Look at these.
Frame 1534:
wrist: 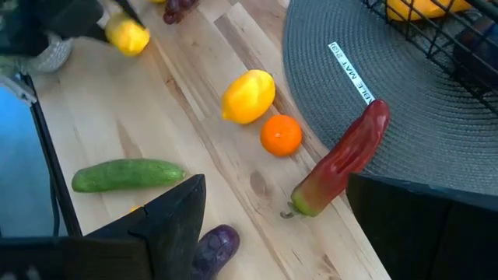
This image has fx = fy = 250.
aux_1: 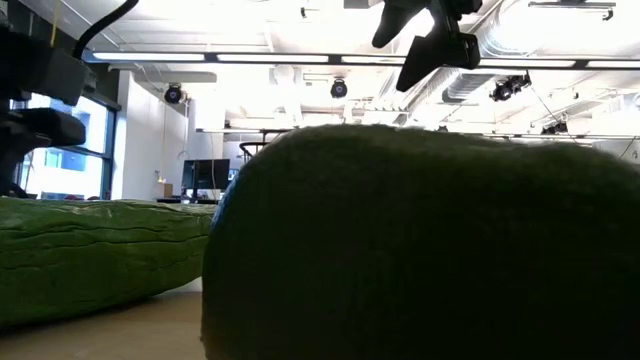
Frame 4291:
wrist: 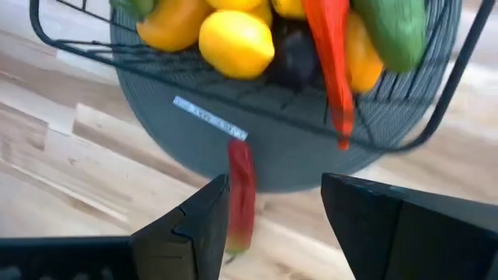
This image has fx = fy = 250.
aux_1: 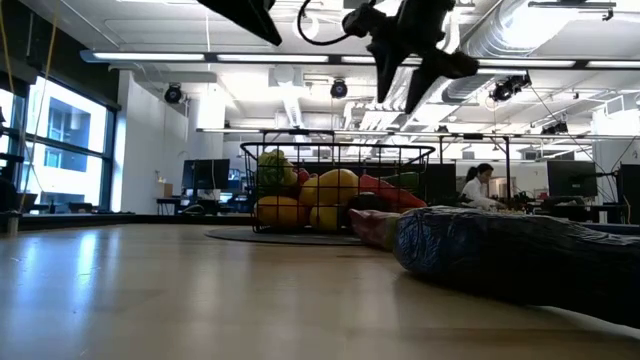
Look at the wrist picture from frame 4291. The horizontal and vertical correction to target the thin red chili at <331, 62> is 0.05 m right and 0.04 m up.
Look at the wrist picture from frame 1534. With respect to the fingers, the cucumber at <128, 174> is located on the left.
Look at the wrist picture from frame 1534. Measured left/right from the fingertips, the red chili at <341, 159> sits 0.07 m right.
